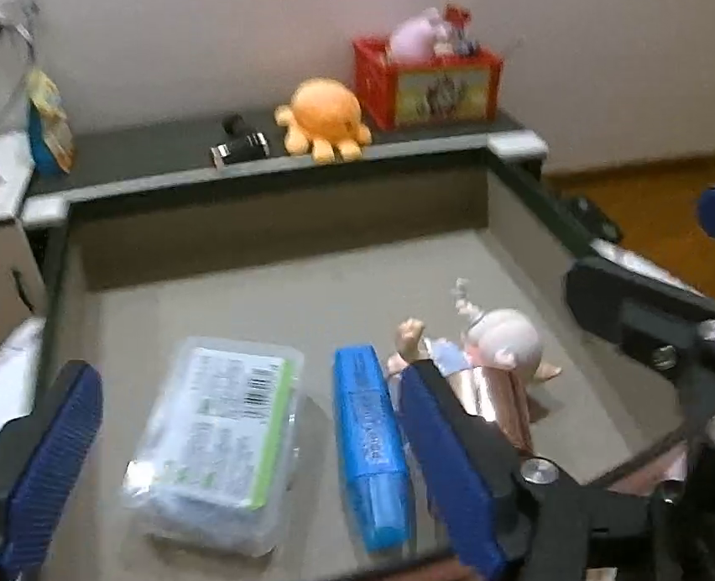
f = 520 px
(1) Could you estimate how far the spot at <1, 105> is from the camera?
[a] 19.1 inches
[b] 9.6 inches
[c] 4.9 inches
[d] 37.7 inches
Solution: d
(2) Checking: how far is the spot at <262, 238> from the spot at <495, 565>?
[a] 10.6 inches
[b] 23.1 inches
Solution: a
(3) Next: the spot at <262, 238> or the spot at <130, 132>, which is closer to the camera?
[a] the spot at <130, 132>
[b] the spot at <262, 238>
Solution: b
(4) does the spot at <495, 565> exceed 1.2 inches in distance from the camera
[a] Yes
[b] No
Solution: a
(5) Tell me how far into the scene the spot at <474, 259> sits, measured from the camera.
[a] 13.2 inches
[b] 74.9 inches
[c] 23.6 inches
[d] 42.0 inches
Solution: a
